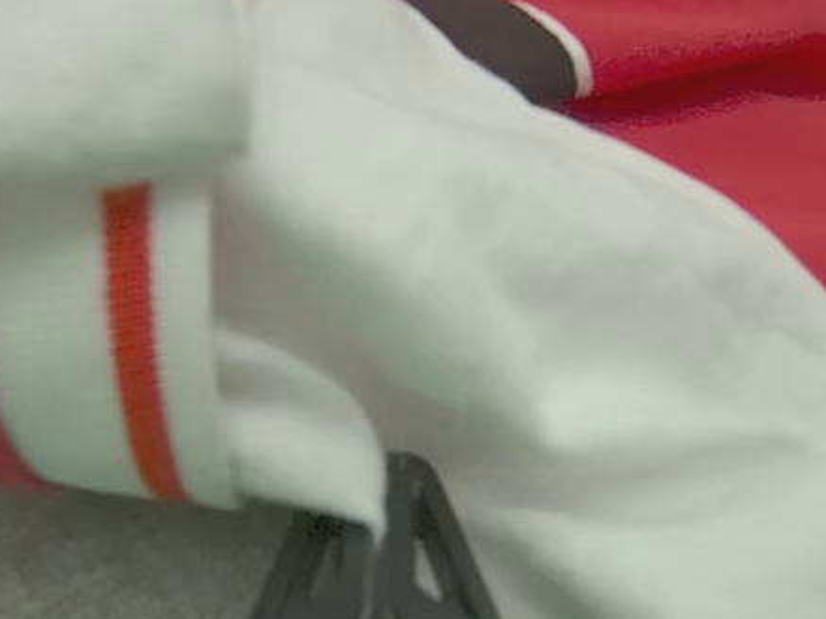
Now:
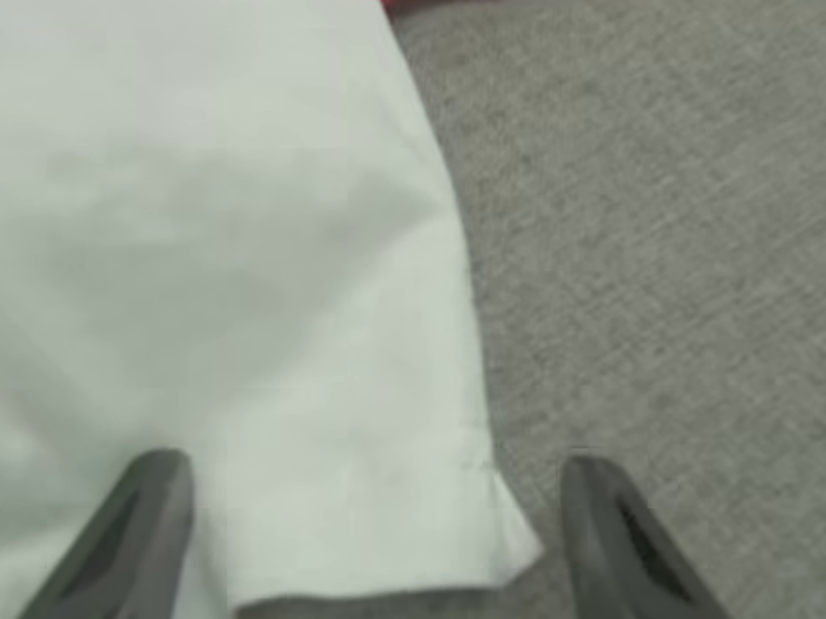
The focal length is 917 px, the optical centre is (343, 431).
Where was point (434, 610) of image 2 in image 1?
moved
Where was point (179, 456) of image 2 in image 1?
moved
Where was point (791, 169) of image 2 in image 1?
out of view
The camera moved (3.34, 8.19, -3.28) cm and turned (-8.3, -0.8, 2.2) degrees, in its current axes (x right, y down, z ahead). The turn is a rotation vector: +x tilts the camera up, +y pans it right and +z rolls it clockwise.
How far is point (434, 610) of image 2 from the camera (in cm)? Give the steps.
Match in image 1: it moved, so can't triangulate
Depth: about 10.0 cm
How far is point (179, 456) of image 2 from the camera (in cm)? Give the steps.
Match in image 1: it moved, so can't triangulate
Depth: about 9.6 cm
